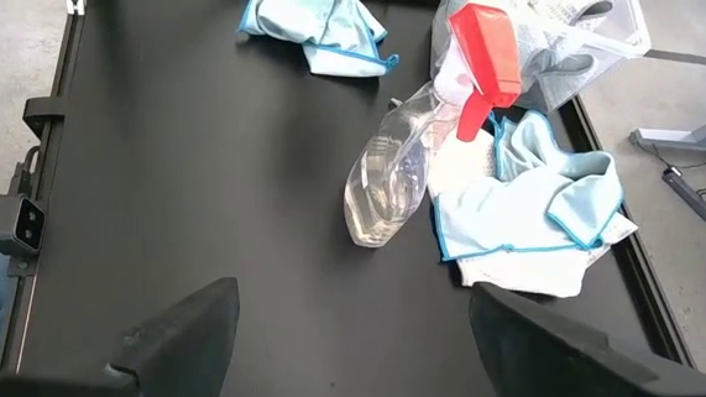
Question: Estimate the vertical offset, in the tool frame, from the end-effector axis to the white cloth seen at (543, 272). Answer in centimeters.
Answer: down: 17 centimeters

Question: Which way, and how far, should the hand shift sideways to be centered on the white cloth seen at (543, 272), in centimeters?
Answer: right: 25 centimeters

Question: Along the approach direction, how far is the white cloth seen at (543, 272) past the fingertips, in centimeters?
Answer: 33 centimeters

